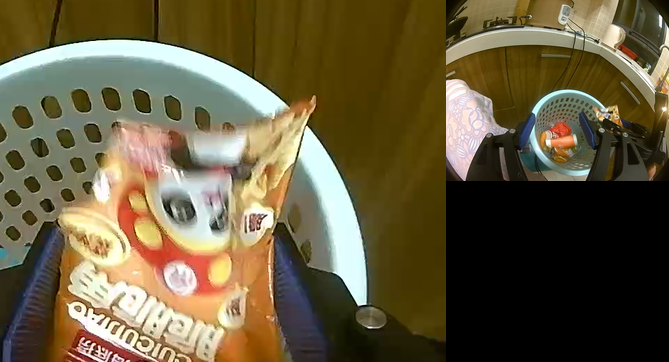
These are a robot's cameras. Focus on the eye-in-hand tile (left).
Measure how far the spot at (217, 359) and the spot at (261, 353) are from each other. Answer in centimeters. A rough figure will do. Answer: 1 cm
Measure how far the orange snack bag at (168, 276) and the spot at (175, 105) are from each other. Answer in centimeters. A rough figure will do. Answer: 17 cm
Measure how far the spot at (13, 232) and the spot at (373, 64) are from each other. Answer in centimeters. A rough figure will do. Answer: 36 cm
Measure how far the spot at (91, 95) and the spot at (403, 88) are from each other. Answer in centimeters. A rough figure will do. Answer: 26 cm
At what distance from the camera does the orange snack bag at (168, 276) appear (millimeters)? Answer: 107 mm
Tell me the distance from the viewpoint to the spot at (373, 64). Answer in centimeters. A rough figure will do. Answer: 38 cm
